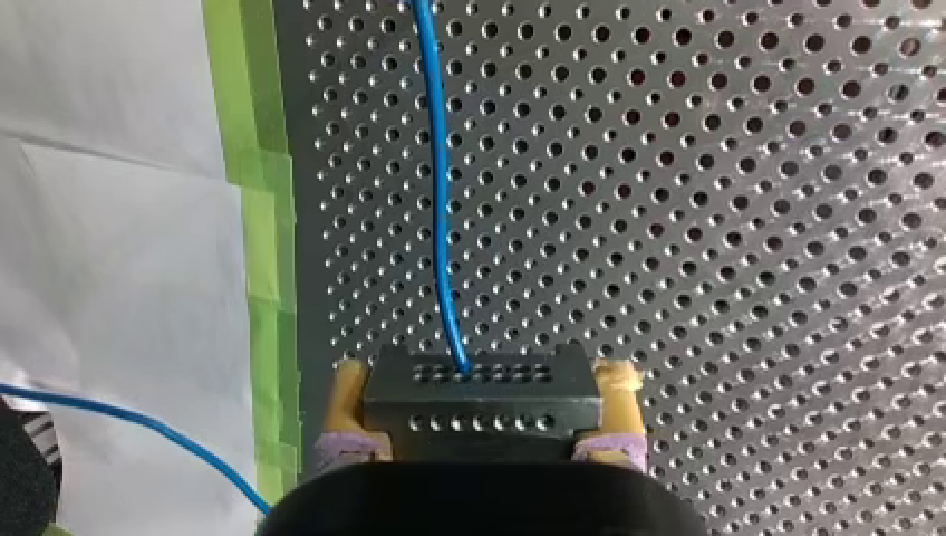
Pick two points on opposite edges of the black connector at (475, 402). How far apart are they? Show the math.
Physical size ~ 3.8 cm
Edge pixels: (362, 404), (599, 401)
Apparent size = sqrt((599 - 362)**2 + (404 - 401)**2) = 237 px
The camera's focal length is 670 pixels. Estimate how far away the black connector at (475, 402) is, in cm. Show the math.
Distance from the camera = focal length * physical size / apparent size = 670 * 3.8 / 237 = 10.7 cm
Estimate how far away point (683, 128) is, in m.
0.34
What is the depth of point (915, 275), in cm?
33.0
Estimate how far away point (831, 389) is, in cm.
36.4
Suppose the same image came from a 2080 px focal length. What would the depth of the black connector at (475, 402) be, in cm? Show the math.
Distance from the camera = focal length * physical size / apparent size = 2080 * 3.8 / 237 = 33.4 cm
